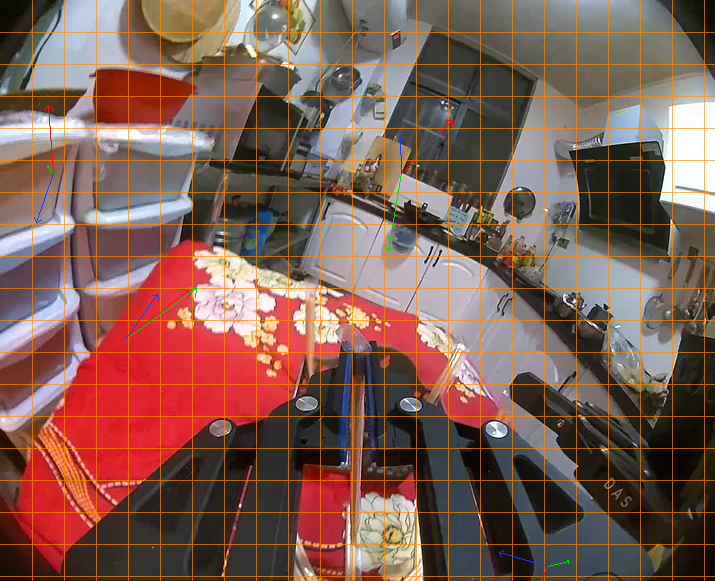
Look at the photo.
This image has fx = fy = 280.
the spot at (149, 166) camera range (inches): 16.3
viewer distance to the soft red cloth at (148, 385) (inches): 10.3
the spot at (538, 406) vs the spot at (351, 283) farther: spot at (351, 283)
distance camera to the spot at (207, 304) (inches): 17.9
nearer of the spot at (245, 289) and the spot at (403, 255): spot at (245, 289)
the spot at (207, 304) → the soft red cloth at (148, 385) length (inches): 8.4
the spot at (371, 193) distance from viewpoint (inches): 84.9
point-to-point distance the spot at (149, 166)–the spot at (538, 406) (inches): 26.9
